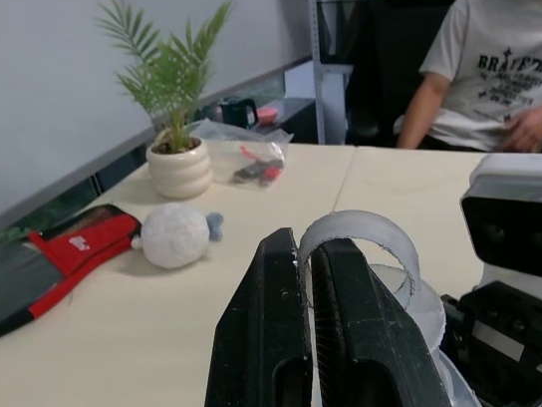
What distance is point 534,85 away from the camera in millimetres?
1031

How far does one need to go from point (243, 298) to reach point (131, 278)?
41.1 centimetres

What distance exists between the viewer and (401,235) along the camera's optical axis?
3.42 inches

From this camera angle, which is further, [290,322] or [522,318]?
[522,318]

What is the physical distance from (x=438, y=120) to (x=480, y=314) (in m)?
1.100

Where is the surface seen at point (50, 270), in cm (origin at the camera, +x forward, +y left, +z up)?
(44.2, 25.3, -7.7)

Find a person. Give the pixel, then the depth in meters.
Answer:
(502, 60), 1.032 meters

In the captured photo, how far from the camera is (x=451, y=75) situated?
3.596ft

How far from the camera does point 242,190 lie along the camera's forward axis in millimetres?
621

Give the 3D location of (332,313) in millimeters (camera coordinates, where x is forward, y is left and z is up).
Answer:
(68, -11, -19)

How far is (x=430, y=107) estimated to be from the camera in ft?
3.658

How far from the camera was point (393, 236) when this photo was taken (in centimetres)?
8.5

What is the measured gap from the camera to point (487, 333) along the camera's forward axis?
15.5cm

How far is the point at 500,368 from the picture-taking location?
0.153m

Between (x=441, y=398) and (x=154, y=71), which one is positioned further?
(x=154, y=71)

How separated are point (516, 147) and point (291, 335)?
117.2cm

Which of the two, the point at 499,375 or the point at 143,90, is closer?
the point at 499,375

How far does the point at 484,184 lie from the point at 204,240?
33.6 centimetres
